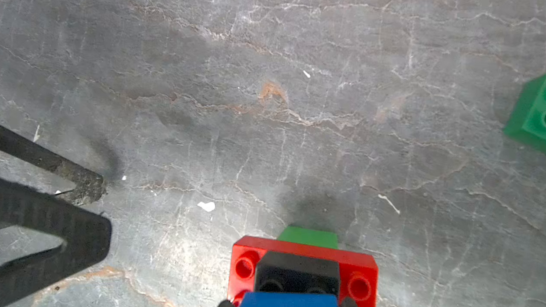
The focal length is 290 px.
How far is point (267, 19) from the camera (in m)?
0.20
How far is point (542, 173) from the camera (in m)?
0.16
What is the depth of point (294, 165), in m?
0.19
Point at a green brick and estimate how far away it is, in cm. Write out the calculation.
Location: (310, 236)
Edge pixels: (282, 232), (337, 241)
Span in pixels = sqrt((337 - 282)**2 + (241 - 232)**2) = 56 px
Real span ~ 3.1 cm
Depth = focal length * real span / span in pixels = 290 * 3.1 / 56 = 16.1 cm
